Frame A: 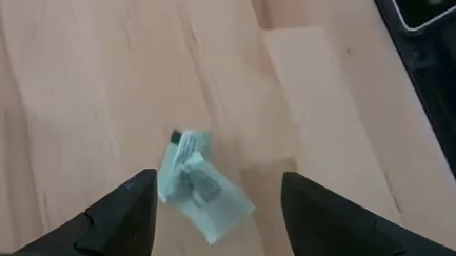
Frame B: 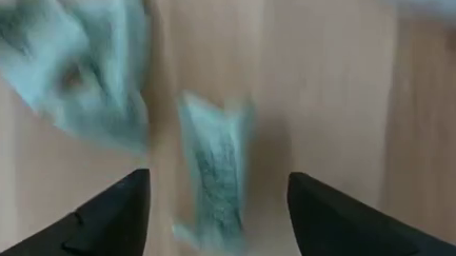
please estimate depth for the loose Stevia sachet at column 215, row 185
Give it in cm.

The estimated depth of the loose Stevia sachet at column 215, row 185 from the camera is 12.1 centimeters.

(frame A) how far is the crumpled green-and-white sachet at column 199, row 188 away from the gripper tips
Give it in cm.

From the fingertips, the distance to the crumpled green-and-white sachet at column 199, row 188 comes to 3.9 centimeters.

